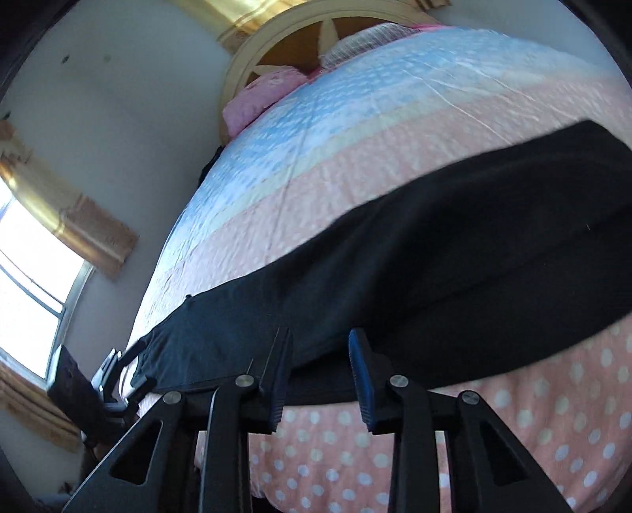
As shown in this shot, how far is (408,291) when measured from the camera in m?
0.150

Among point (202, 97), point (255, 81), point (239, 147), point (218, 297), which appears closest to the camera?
point (218, 297)

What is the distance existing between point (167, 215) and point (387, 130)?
75.13 inches

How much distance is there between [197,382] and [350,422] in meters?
0.209

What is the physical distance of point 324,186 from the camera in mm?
318

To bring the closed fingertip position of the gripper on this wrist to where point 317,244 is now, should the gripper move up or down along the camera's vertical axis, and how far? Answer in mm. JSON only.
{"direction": "up", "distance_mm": 61}

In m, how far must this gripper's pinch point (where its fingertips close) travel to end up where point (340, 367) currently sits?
0.048

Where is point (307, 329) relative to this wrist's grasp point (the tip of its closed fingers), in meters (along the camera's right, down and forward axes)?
(-0.010, 0.009, 0.058)

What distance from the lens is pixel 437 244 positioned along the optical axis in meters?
0.148

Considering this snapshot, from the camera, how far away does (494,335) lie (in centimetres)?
10.8

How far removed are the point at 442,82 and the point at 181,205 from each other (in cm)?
207.5

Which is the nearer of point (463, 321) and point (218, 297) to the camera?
point (463, 321)

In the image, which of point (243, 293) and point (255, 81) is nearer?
point (243, 293)

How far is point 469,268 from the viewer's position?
0.130 metres

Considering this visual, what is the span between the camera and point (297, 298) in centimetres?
21.5

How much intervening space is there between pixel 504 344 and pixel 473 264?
5.3 cm

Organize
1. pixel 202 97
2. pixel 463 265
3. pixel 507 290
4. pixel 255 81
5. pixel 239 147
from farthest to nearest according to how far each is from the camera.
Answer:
pixel 202 97
pixel 255 81
pixel 239 147
pixel 463 265
pixel 507 290

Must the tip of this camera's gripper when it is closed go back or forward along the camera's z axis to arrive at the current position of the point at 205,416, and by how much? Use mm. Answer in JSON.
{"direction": "back", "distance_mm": 68}

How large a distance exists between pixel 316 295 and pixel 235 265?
20.9 centimetres

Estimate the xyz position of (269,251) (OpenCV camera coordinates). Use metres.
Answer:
(-0.065, -0.026, 0.316)

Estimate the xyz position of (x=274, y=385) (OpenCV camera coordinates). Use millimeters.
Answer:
(-15, 39, 76)

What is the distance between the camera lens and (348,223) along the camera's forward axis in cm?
20.9

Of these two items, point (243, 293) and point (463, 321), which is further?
point (243, 293)

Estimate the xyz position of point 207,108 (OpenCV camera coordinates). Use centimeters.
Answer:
(-91.8, -134.7, 150.7)

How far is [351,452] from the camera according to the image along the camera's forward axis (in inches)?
5.06

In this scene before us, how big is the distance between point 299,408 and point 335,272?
11.4cm

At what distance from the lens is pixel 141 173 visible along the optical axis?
4.878ft
